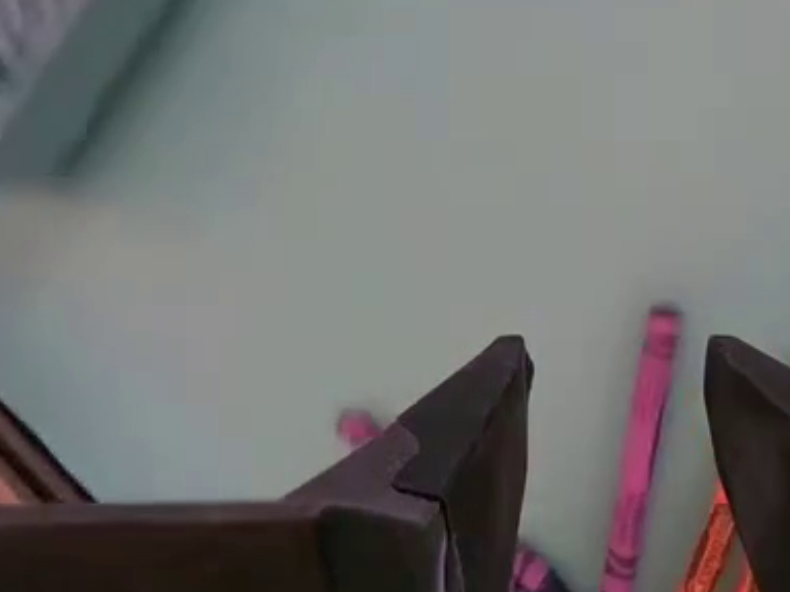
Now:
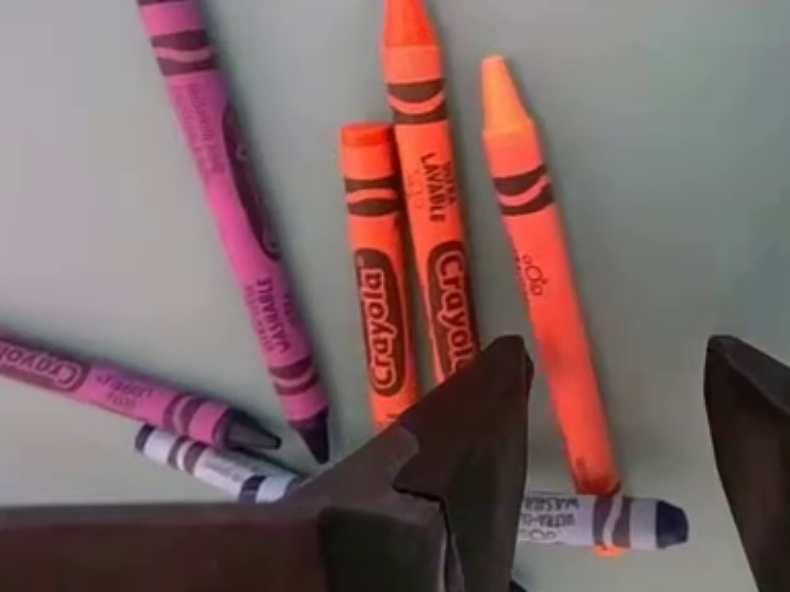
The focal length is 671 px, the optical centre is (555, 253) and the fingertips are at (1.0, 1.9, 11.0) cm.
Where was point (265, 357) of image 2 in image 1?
[610, 542]
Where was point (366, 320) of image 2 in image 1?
[704, 548]
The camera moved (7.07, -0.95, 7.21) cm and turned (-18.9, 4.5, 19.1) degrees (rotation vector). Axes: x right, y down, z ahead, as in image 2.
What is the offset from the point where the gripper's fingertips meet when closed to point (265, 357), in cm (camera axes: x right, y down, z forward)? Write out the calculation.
In image 1: (610, 542)
Lens distortion: small
Corrected for the turn = (610, 542) rotated by (18.9, -4.5, -19.1) degrees = (605, 285)
Shift in x = 605 - 265 = 340 px
Pixels from centre = 605 - 555 = 50 px
Depth = (focal length * move right - pixels from centre * move ahead) / shift = (671 * 7.07 - 50 * 7.21) / 340 = (4743.97 - 360.5) / 340 = 4383.47 / 340 = 12.9 cm
Right of the camera = (x - centre x) * depth / focal length = (265 - 555) * 12.9 / 671 = -5.6 cm
Down from the camera = (y - centre y) * depth / focal length = (357 - 253) * 12.9 / 671 = 2.0 cm
Offset = (right, down, depth) - fingertips = (-5.6, 2.0, 12.9) - (1.0, 1.9, 11.0) = (-6.6, 0.1, 1.9) cm
Between the fingers? no
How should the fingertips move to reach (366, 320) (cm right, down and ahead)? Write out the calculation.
In image 1: (704, 548)
Lens distortion: small
Corrected for the turn = (704, 548) rotated by (18.9, -4.5, -19.1) degrees = (687, 261)
Shift in x = 687 - 366 = 321 px
Pixels from centre = 687 - 555 = 132 px
Depth = (focal length * move right - pixels from centre * move ahead) / shift = (671 * 7.07 - 132 * 7.21) / 321 = (4743.97 - 951.72) / 321 = 3792.25 / 321 = 11.8 cm
Right of the camera = (x - centre x) * depth / focal length = (366 - 555) * 11.8 / 671 = -3.3 cm
Down from the camera = (y - centre y) * depth / focal length = (320 - 253) * 11.8 / 671 = 1.2 cm
Offset = (right, down, depth) - fingertips = (-3.3, 1.2, 11.8) - (1.0, 1.9, 11.0) = (-4.3, -0.7, 0.8) cm
Between the fingers? maybe
